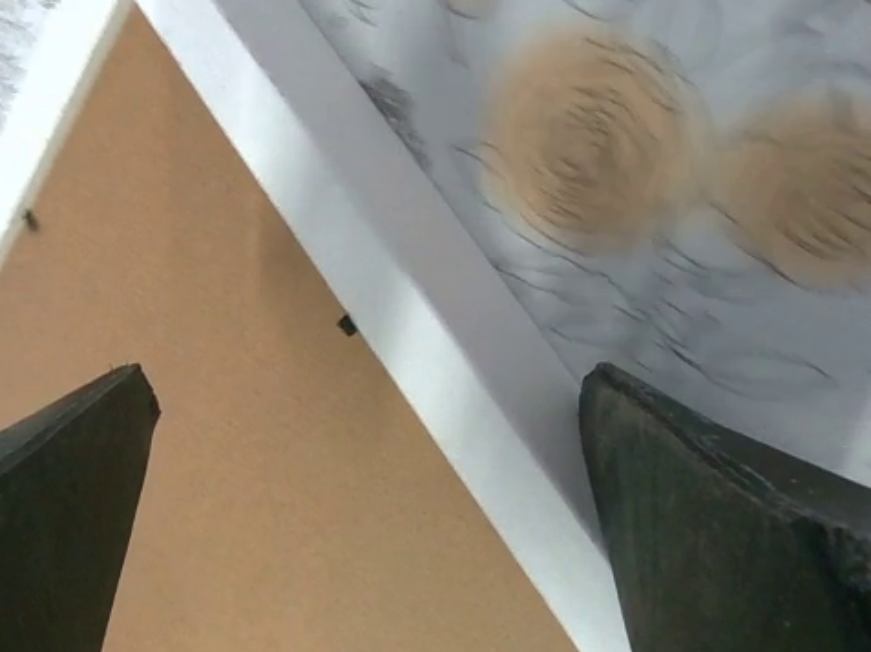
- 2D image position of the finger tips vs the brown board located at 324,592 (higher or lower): higher
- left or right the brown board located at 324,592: left
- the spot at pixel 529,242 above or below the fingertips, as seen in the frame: above
